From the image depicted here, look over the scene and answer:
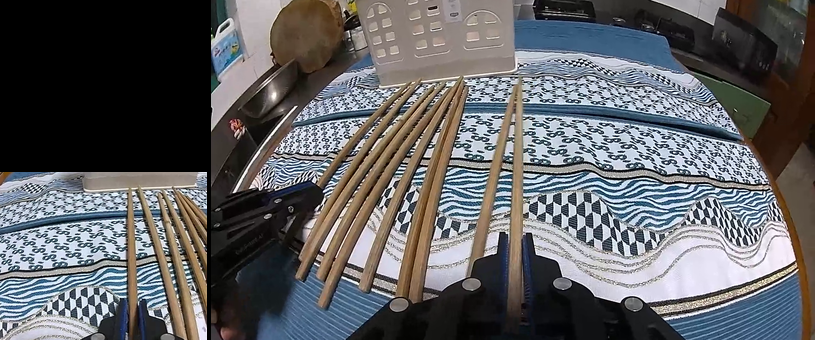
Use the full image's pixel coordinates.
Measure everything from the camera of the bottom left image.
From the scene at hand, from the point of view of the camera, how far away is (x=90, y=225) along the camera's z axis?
0.623 ft

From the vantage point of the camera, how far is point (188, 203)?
0.679ft

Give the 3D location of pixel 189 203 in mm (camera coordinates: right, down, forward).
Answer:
(113, -73, 206)

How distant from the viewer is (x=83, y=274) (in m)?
0.149

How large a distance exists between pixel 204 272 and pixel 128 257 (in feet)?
0.244

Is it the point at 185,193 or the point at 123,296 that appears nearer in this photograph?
the point at 123,296

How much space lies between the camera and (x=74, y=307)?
0.130m

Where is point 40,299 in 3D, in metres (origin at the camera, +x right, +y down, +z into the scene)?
(-0.054, 0.035, 0.135)

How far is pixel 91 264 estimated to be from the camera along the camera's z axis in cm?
15.5

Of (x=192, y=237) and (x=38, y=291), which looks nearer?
(x=38, y=291)

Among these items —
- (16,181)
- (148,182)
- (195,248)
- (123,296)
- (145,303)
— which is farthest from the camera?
(16,181)

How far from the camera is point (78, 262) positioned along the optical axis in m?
0.158

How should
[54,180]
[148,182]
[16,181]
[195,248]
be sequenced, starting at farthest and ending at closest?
[16,181] → [54,180] → [148,182] → [195,248]

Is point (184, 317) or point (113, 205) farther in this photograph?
point (113, 205)

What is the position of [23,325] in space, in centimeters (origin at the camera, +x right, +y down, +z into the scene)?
(-6.6, 5.4, 12.0)

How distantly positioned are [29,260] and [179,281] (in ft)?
0.464

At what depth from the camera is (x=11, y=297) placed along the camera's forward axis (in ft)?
0.443

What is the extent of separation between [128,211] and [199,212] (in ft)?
0.302

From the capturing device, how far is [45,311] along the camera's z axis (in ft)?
0.418

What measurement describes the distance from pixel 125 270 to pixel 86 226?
0.238 ft

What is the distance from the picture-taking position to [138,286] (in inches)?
5.50

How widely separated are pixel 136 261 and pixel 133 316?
0.055 m

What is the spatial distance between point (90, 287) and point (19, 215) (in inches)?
5.73
